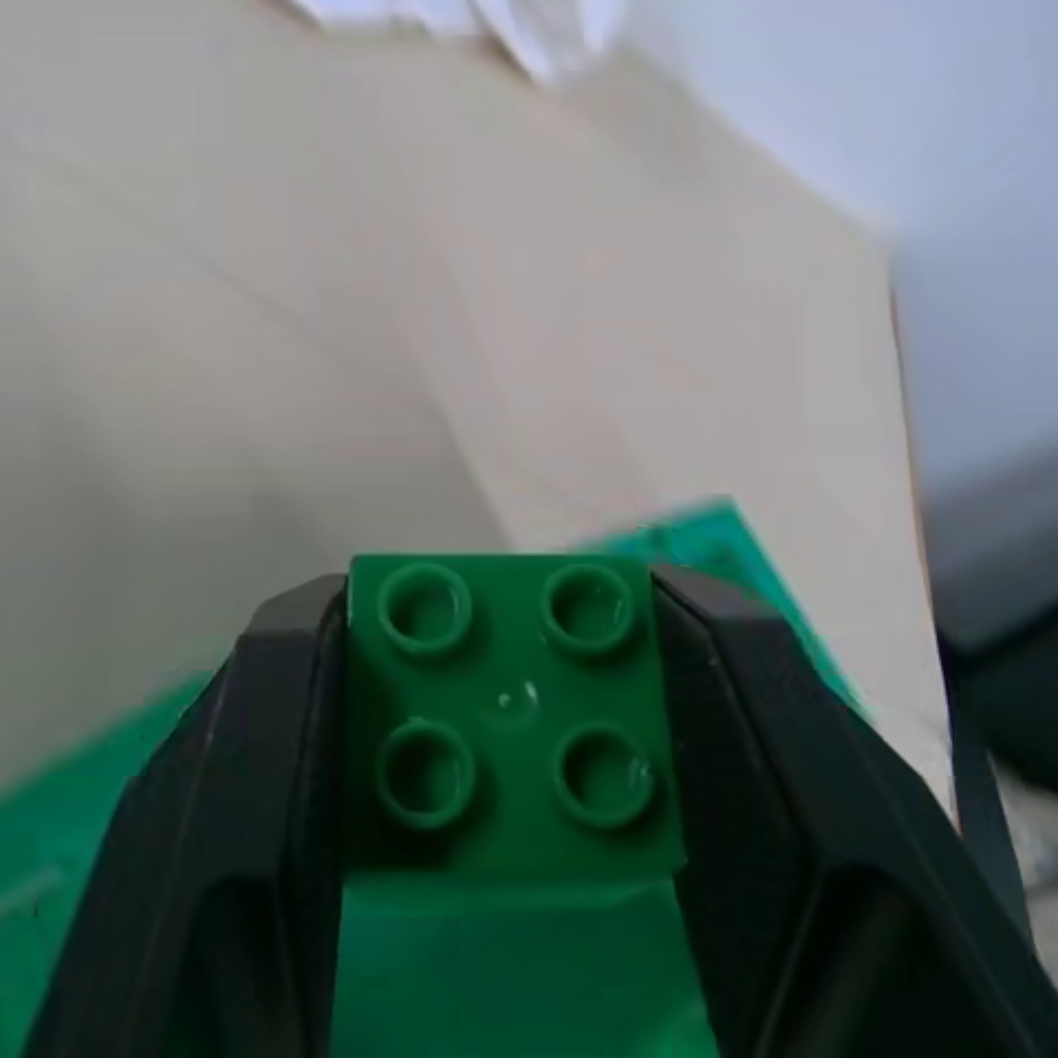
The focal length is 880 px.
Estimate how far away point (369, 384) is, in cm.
28.6
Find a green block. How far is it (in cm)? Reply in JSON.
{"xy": [508, 743], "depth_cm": 8.2}
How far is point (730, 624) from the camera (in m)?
0.076
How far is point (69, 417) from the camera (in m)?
0.230
